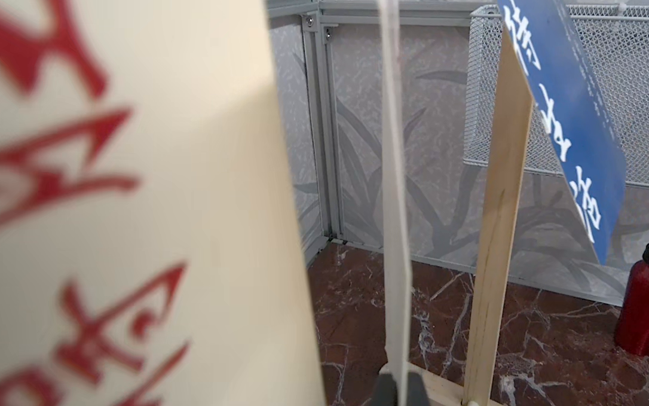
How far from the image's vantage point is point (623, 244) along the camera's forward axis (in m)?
0.56

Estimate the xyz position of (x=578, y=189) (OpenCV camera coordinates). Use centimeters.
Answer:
(11.6, -0.5, 16.6)

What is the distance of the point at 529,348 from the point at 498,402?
89mm

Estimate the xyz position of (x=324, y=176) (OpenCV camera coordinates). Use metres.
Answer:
(0.007, -0.047, 0.747)

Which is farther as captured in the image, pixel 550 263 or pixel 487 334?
pixel 550 263

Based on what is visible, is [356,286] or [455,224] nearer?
[356,286]

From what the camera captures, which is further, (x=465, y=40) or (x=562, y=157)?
(x=465, y=40)

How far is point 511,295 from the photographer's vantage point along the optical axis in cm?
57.5

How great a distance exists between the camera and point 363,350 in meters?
0.54

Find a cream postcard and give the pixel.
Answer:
(395, 181)

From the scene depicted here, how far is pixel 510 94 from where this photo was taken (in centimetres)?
25.4

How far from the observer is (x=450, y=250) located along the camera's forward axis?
2.351ft

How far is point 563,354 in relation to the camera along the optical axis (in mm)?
482

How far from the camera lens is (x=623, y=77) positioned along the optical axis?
45.4cm

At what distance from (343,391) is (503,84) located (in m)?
0.38

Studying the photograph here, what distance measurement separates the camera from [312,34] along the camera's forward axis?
627mm

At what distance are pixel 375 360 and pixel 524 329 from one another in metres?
0.21

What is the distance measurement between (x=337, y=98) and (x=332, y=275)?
27.7 cm
